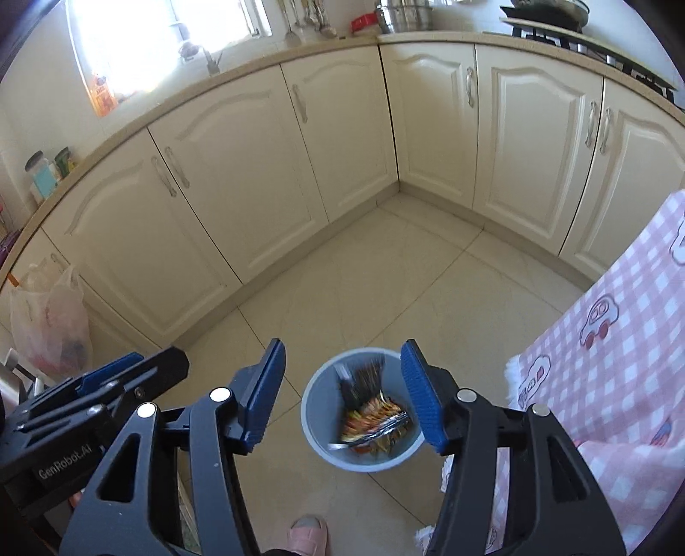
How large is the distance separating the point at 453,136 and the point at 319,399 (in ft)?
3.071

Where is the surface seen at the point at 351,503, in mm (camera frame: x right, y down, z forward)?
(27, 576, 495)

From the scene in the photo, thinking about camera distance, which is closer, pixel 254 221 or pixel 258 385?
pixel 258 385

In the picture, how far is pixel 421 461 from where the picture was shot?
20.98 inches

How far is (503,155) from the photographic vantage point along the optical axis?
2.231 ft

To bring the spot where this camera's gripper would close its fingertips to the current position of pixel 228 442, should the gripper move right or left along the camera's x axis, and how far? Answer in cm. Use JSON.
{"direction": "left", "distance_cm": 3.3}

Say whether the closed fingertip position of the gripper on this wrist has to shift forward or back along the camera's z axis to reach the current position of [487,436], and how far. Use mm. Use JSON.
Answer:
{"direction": "back", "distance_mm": 74}

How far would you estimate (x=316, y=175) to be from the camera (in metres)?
0.907

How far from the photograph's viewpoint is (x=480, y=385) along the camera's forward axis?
0.624 m

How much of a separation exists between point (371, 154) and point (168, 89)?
3.053ft

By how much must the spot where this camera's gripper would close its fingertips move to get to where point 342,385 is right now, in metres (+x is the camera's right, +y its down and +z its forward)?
(0.001, 0.205, 0.431)

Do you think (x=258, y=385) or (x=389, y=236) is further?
(x=389, y=236)

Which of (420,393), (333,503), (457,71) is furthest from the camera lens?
(457,71)

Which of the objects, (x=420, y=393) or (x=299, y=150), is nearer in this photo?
(x=420, y=393)

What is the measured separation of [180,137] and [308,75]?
1.435 feet

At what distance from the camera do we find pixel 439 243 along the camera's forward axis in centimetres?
99.0

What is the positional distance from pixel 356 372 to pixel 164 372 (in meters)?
0.489

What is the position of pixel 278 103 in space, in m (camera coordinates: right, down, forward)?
(-0.191, -0.531, 0.656)

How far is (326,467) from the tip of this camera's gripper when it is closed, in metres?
0.647

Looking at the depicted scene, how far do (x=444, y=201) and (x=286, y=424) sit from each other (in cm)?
105.6

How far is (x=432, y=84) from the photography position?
2.280 ft

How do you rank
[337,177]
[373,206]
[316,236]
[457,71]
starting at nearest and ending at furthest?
[457,71], [337,177], [316,236], [373,206]

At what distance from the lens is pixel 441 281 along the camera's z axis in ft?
2.880

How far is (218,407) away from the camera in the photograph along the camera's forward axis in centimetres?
6.6

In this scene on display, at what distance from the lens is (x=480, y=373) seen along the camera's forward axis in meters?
0.646

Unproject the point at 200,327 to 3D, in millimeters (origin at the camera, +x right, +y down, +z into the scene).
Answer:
(-549, 189, 916)

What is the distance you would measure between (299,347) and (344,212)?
590mm
